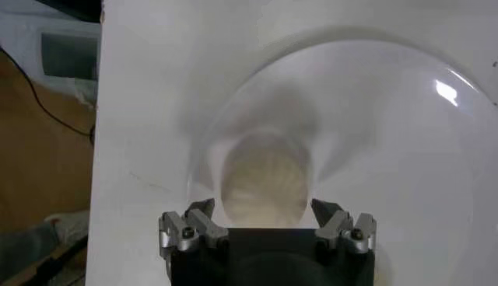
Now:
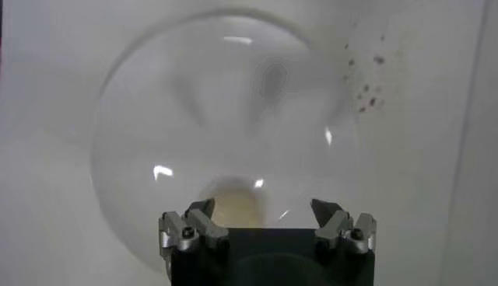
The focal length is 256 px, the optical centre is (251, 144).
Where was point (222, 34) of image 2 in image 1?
[339, 63]
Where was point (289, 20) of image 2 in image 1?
[418, 39]
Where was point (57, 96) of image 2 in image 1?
[151, 142]
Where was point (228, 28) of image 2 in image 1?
[347, 55]
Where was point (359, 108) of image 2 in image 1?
out of view
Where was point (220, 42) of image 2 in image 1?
[336, 72]
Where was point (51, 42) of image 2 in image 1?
[147, 84]
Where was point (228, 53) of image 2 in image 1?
[345, 85]
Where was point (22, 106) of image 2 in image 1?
[117, 154]
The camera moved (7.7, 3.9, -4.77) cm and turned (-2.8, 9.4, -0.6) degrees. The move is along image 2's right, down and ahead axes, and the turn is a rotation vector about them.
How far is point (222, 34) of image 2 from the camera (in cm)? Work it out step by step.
Same point in image 1: (339, 63)
Lens distortion: small
With the camera's turn undone = (339, 63) rotated by (2.8, -9.4, 0.6) degrees = (296, 53)
Disparity in x = 296 - 222 = 74 px
Pixels from centre = 296 - 251 = 45 px
Depth = (focal length * move right - pixels from centre * move ahead) / disparity = (256 * 7.7 - 45 * (-4.77)) / 74 = (1971.2 - (-214.65)) / 74 = 2185.85 / 74 = 29.5 cm
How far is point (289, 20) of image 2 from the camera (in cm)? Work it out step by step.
Same point in image 1: (418, 39)
Lens distortion: small
With the camera's turn undone = (418, 39) rotated by (2.8, -9.4, 0.6) degrees = (367, 35)
Disparity in x = 367 - 289 = 78 px
Pixels from centre = 367 - 251 = 116 px
Depth = (focal length * move right - pixels from centre * move ahead) / disparity = (256 * 7.7 - 116 * (-4.77)) / 78 = (1971.2 - (-553.32)) / 78 = 2524.52 / 78 = 32.4 cm
